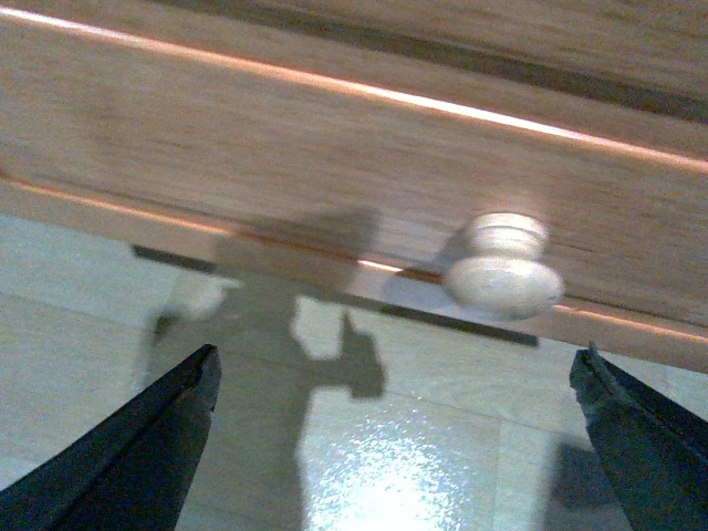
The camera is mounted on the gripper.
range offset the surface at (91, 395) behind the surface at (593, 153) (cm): 36.6
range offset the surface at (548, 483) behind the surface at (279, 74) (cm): 35.4
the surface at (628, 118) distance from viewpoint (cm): 8.2
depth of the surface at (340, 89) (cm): 8.9
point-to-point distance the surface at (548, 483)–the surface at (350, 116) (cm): 47.2
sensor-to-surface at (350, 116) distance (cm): 9.4
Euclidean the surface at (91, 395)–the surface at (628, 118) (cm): 51.9
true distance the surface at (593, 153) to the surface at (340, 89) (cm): 5.3
